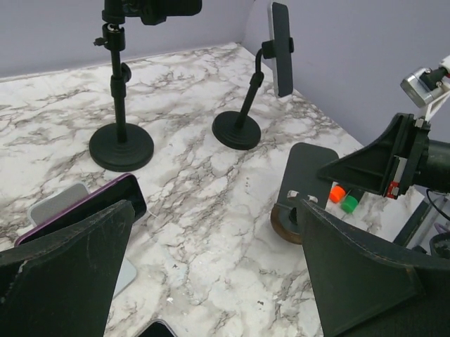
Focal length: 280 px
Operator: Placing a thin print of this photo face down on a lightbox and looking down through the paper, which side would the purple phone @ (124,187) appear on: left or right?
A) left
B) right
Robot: B) right
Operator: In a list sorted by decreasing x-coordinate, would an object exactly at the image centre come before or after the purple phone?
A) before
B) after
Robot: A) before
